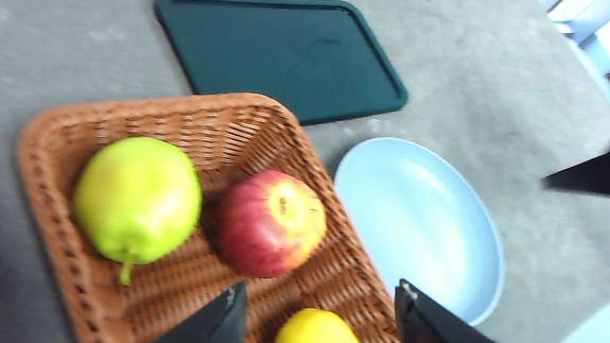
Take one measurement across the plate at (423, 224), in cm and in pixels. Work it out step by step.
Real size ~ 20.2 cm
Opposite edges: (379, 138), (475, 324)
Size in pixels = sqrt((475 - 379)**2 + (324 - 138)**2) = 209 px
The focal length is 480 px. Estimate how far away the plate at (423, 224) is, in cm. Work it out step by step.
Depth = focal length * real size / size in pixels = 480 * 20.2 / 209 = 46.4 cm
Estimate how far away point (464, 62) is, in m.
0.710
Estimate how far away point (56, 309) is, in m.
0.301
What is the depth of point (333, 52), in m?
0.562
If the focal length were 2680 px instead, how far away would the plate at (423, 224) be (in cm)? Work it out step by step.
Depth = focal length * real size / size in pixels = 2680 * 20.2 / 209 = 259.0 cm
